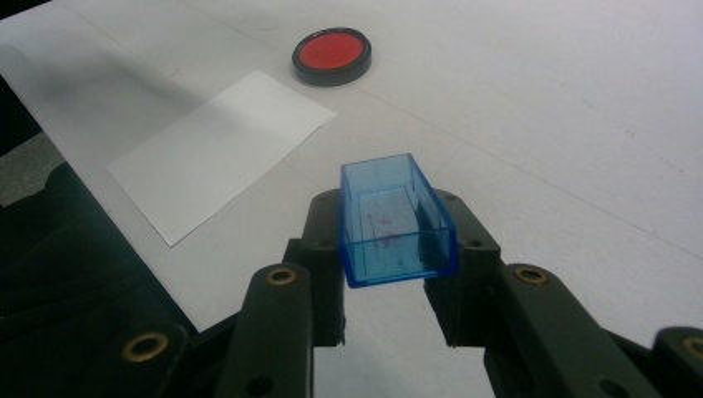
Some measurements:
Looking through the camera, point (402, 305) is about 18.7 cm away.
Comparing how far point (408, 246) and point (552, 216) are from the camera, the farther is point (552, 216).
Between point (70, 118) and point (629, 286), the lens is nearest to point (629, 286).
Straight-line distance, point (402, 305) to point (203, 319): 10.7 cm.
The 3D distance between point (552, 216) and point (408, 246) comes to 17.0 cm.
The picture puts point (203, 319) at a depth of 19.4 cm.
